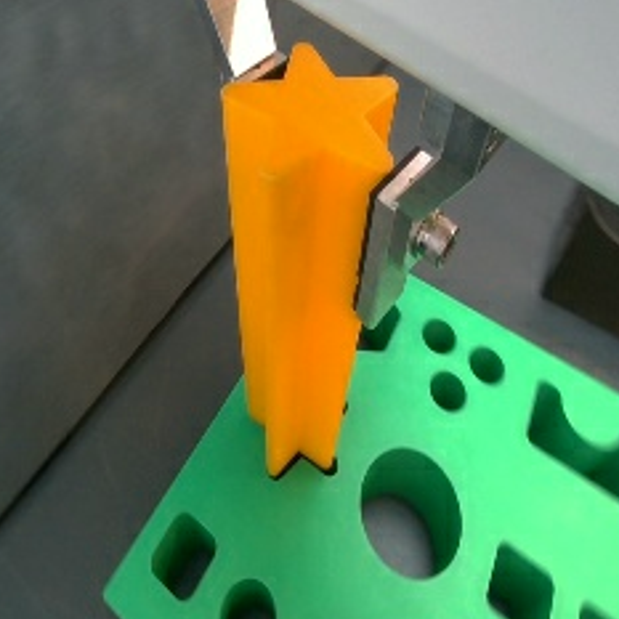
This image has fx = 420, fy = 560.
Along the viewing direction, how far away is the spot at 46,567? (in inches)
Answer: approx. 9.5 in
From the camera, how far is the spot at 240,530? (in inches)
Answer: approx. 8.3 in
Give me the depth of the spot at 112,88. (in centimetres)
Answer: approx. 31.0 cm
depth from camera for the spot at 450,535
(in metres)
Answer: approx. 0.230 m
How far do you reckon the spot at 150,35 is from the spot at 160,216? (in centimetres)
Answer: approx. 11.0 cm
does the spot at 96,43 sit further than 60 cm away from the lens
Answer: nope
